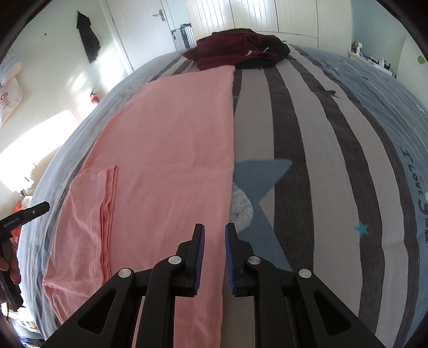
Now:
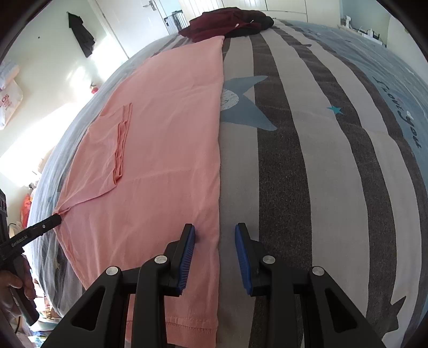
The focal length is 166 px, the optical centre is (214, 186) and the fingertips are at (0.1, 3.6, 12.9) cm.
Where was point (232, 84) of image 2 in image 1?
[246, 176]
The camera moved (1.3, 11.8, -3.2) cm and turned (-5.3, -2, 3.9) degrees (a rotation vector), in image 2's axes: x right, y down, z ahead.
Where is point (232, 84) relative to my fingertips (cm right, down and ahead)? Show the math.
Match in image 1: (246, 176)
Lens distortion: too large to triangulate
Depth ≈ 20.9 cm
Right of the camera ≈ 2.7 cm
Down from the camera ≈ -14.9 cm
From the fingertips = (right, down, depth) - fingertips = (2.7, -14.9, 20.9) - (0.1, 3.6, 12.9) = (2.6, -18.5, 8.0) cm
Would the fingertips close on that exact spot? no
